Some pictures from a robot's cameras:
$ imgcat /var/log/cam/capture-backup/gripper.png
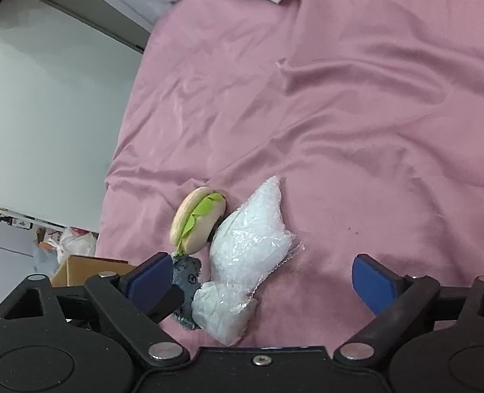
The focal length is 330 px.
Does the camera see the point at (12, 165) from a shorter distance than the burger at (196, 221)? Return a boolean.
False
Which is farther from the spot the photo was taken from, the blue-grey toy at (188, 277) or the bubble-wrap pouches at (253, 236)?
The blue-grey toy.
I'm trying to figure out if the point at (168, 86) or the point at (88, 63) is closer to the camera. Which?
The point at (168, 86).
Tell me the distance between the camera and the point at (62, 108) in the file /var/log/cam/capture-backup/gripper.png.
124.5 cm.
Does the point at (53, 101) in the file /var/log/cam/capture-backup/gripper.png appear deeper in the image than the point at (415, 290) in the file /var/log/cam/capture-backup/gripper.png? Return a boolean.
True
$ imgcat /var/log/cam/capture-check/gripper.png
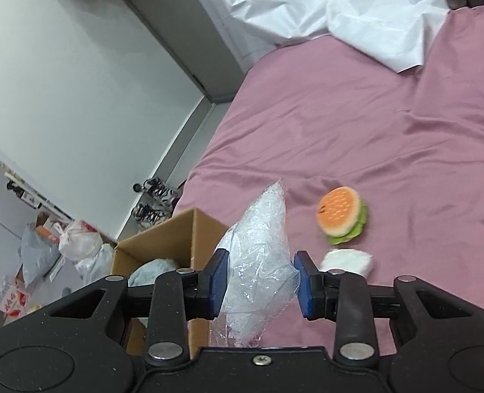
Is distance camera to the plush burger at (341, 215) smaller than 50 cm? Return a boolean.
True
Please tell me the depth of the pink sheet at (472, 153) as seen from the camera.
27.6 cm.
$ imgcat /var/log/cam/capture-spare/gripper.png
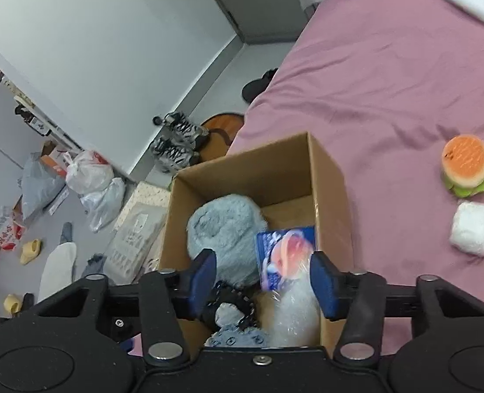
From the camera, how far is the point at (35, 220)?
176.8 cm.
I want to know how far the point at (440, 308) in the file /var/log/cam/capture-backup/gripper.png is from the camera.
7.8 cm.
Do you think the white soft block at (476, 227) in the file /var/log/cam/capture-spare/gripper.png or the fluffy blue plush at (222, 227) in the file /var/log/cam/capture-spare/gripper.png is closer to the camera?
The white soft block.
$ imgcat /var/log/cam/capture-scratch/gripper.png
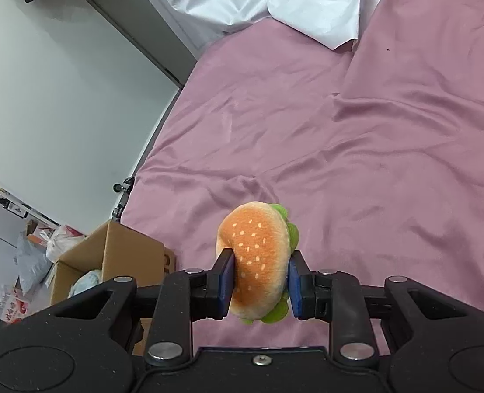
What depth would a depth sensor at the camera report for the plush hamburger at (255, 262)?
13.0 cm.
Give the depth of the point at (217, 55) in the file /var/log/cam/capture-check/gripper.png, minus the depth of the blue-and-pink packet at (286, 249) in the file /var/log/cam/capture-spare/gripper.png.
117.4 cm.
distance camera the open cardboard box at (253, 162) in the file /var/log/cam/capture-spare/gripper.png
30.5 cm.
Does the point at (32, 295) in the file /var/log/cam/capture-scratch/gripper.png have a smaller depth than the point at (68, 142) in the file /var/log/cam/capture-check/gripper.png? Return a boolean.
False
